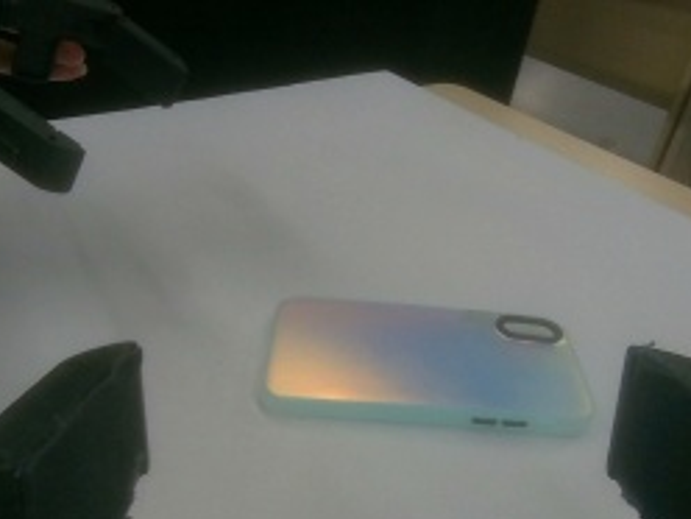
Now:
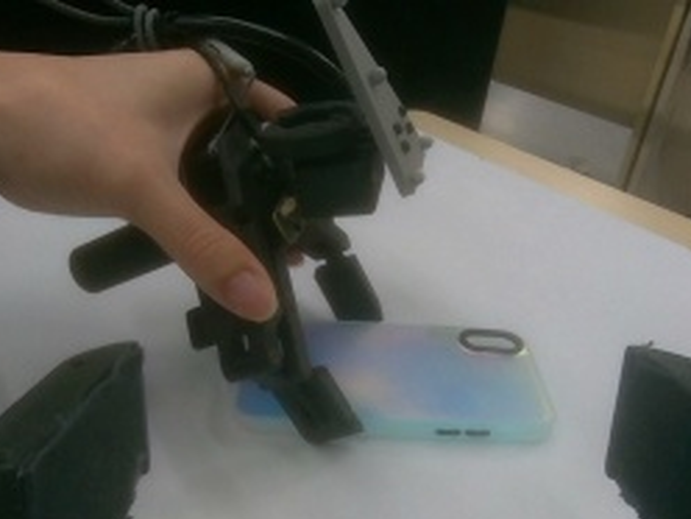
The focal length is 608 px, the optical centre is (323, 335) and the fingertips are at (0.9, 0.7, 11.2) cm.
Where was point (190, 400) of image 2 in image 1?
[215, 377]
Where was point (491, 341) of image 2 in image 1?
[529, 329]
